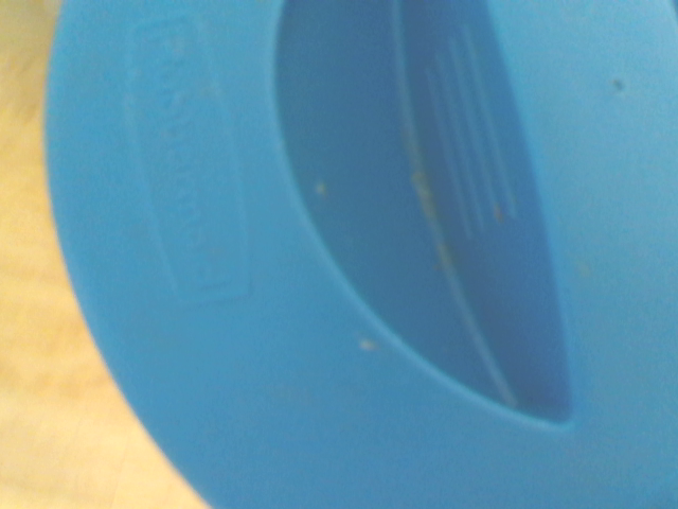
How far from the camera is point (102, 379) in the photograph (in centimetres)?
37.6

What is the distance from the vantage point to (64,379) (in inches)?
14.70

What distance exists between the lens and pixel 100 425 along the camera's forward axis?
0.37m

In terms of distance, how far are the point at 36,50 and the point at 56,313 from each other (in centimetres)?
16.8

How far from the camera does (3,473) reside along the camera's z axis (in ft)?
1.18

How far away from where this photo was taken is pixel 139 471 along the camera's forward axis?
1.205ft

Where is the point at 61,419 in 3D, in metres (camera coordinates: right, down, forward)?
(-0.157, 0.093, 0.369)

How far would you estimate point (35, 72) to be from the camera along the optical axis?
0.41m

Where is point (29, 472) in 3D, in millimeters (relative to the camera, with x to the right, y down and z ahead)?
(-173, 121, 361)

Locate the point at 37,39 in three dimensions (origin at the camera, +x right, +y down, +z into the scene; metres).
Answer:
(-0.190, -0.137, 0.409)

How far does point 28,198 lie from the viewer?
39.2 cm

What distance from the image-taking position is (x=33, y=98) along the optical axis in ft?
1.32

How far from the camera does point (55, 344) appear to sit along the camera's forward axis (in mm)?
377
